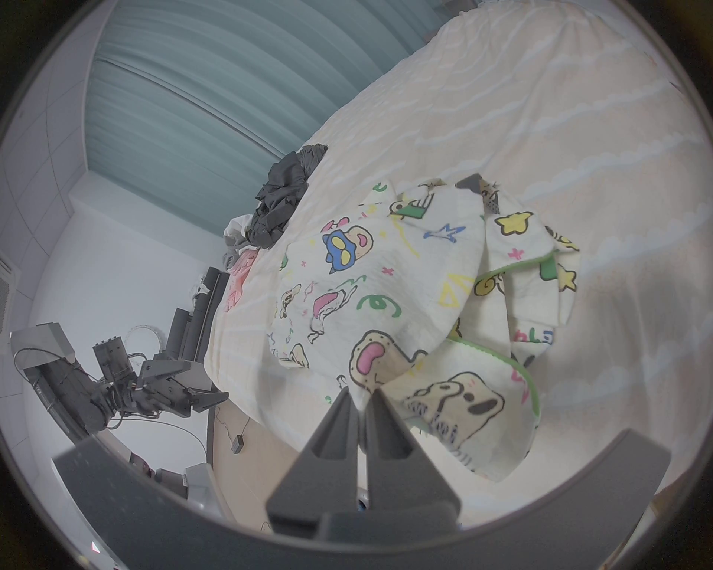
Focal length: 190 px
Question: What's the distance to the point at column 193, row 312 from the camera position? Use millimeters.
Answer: 1916 mm.

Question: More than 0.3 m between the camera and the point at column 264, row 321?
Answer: Yes.

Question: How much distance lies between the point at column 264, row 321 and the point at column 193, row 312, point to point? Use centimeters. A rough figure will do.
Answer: 236 cm.

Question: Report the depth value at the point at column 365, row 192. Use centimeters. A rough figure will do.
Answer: 29 cm.

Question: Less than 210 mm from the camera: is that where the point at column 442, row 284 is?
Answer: Yes.

